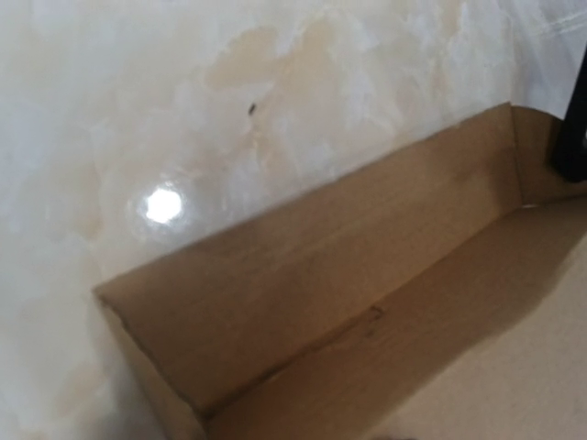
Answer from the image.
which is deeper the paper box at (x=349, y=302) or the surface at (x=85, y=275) the paper box at (x=349, y=302)
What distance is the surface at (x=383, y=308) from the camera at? 142 mm
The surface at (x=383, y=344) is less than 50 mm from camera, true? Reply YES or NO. NO
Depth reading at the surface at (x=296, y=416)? 105 mm
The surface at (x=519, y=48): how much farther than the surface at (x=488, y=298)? 78 mm
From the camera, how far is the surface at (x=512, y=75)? 201 mm
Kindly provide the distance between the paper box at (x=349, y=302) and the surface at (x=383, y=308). 11 mm
